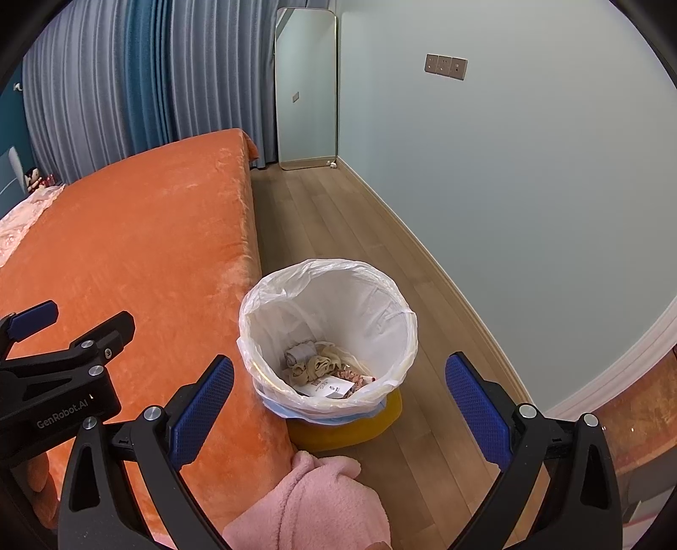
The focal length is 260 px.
Prompt: If I drew a straight line from the pink fluffy cloth seen at [313, 504] to the spot at [353, 507], how long would it be? Use cm. No need to be exact. Just the number.
Response: 5

Prompt: From this vantage point, how far off is the pink fluffy cloth seen at [313, 504]? Use cm. No need to be exact. Just the number.
Response: 21

Prompt: Judge whether the white plastic liner seen at [330, 296] lies more than 63 centimeters away from the camera. Answer yes or no.
Response: no

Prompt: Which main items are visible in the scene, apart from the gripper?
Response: Bed, lined bin with rubbish, curtains, mirror, wall switches, pink fluffy fabric

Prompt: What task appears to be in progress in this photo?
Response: The gripper appears to be handling a lined bin that contains some rubbish.

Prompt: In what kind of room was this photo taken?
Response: A bedroom with a wooden floor

Prompt: Estimate the real-world distance between the white paper slip seen at [333, 388] and the white plastic liner seen at [330, 296]. Use cm. No need to be exact. Just the number.
Response: 18

